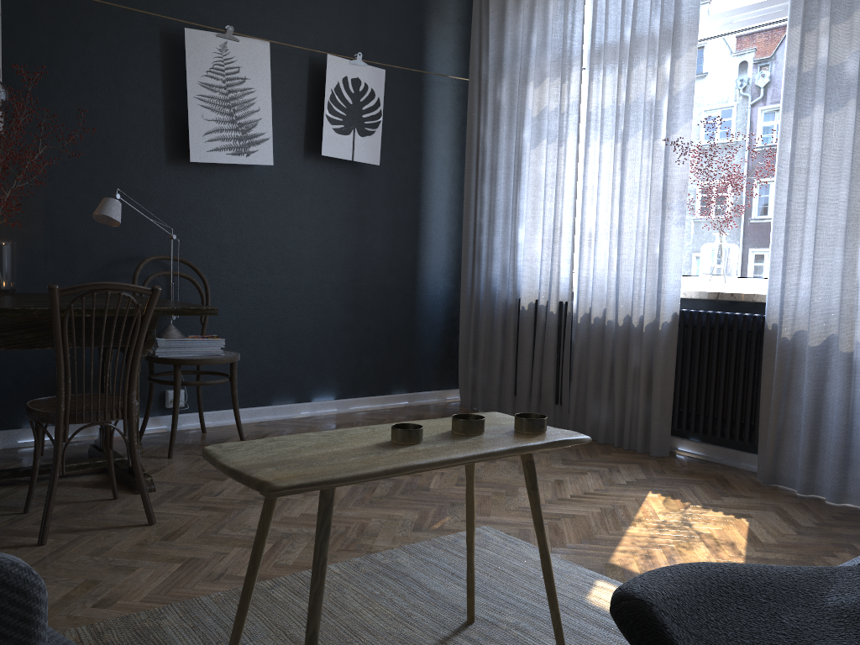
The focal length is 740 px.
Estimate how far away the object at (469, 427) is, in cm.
156.9
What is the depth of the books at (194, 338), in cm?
358.8
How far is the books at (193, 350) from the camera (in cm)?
358.1
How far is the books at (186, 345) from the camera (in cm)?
359.0
